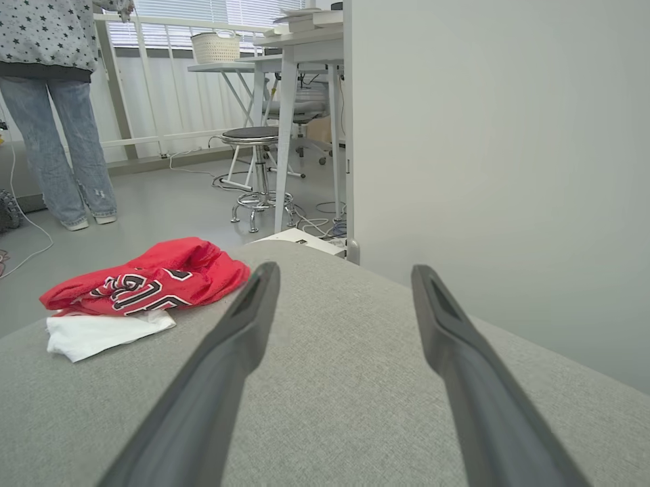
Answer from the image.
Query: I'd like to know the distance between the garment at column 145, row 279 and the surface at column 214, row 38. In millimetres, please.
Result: ~2044 millimetres
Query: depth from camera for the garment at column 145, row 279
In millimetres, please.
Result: ~396 millimetres
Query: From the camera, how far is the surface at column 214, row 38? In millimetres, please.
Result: ~1947 millimetres
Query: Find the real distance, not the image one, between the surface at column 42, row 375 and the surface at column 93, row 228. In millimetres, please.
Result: ~1636 millimetres
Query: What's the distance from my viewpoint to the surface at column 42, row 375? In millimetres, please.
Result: ~351 millimetres
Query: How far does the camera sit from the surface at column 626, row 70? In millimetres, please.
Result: ~373 millimetres
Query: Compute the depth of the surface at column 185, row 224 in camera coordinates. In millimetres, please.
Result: ~1705 millimetres
